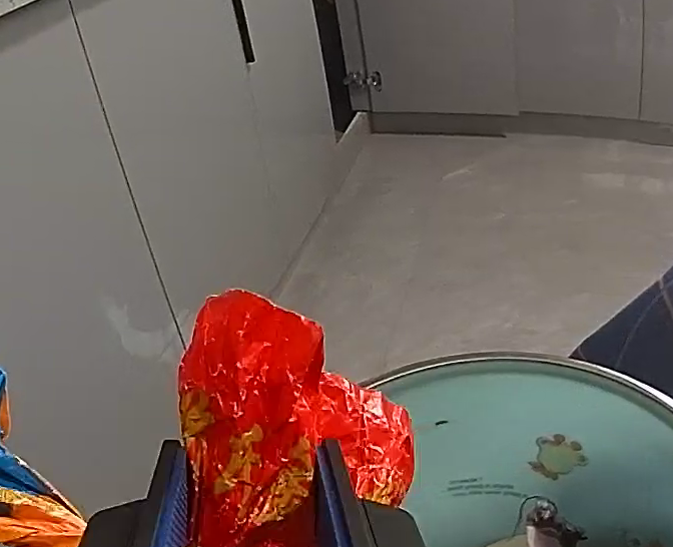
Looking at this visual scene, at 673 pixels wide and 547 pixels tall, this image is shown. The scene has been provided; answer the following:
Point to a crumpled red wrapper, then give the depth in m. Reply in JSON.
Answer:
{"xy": [255, 439], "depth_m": 0.106}

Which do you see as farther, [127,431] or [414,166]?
[414,166]

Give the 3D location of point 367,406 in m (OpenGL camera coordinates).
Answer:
(0.007, -0.027, -0.124)

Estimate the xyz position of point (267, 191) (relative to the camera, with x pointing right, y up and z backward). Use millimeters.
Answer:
(-124, 150, -1121)

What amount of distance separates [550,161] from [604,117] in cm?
25.0

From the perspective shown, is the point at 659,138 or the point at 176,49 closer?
the point at 176,49

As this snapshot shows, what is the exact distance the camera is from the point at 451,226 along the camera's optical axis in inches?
56.56

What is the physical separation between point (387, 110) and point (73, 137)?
1.37 metres

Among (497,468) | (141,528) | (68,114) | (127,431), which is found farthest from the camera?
(127,431)

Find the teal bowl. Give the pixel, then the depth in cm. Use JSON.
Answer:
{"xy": [627, 439], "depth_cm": 24.7}

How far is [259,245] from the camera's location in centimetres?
110.7

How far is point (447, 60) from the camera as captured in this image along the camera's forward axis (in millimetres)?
1711

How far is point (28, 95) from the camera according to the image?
20.90 inches

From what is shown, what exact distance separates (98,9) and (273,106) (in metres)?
0.53

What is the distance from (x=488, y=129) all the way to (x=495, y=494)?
5.392 ft

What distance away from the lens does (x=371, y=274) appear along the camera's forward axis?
131.8 centimetres

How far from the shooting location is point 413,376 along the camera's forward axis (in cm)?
27.1

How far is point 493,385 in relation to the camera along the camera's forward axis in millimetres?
272

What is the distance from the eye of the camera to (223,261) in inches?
38.54
